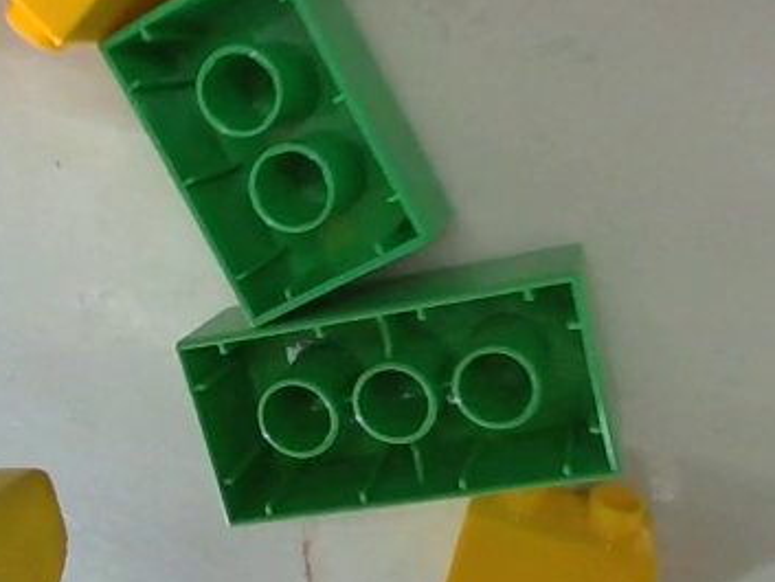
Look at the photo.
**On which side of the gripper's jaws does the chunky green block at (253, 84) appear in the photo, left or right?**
left

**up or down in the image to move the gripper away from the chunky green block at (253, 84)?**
down

